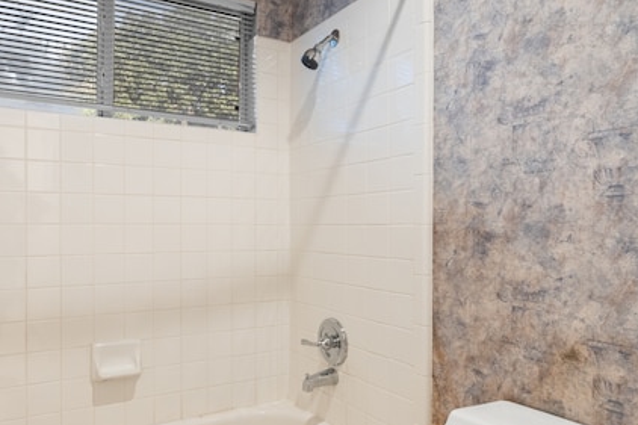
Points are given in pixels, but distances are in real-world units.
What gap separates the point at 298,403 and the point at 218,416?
36 centimetres

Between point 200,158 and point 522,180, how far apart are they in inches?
47.9

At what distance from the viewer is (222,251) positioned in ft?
6.73

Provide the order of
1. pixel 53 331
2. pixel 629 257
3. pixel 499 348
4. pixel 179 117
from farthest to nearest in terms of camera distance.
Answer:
pixel 179 117 → pixel 53 331 → pixel 499 348 → pixel 629 257

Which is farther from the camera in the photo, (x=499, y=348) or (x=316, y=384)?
(x=316, y=384)

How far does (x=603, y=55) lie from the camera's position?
1204mm

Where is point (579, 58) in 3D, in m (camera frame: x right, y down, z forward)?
(0.60, -0.36, 1.25)

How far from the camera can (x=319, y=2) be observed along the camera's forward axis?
2.11 m

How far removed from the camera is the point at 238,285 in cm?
208

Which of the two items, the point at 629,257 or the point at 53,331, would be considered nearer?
the point at 629,257

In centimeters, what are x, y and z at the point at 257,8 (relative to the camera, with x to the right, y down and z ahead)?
(-28, -89, 219)

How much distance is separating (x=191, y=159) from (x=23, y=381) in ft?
3.42

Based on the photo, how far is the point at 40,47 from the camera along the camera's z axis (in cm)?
175

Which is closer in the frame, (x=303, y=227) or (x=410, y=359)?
(x=410, y=359)

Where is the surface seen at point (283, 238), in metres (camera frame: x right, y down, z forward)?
(-0.17, 0.12, 2.21)

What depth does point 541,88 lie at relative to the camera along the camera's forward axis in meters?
1.32

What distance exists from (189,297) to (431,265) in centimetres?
98

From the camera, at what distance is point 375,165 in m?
1.78

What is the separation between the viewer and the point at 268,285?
2.17 meters

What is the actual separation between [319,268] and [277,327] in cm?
37

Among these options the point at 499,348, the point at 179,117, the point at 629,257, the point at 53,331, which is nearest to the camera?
the point at 629,257

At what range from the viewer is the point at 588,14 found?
1.24 metres

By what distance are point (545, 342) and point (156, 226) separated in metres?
1.38
